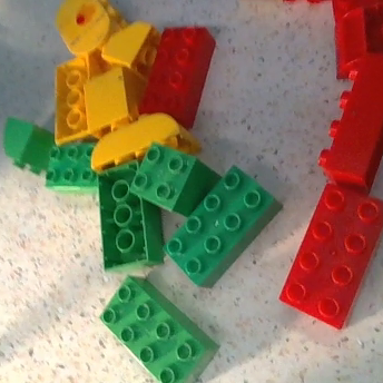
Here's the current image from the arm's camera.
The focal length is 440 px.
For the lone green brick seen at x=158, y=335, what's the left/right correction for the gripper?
1.1 cm left

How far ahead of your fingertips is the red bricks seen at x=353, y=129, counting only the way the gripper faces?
12.8 cm

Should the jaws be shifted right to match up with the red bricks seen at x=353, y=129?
Yes

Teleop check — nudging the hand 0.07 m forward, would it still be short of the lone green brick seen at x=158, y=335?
Yes

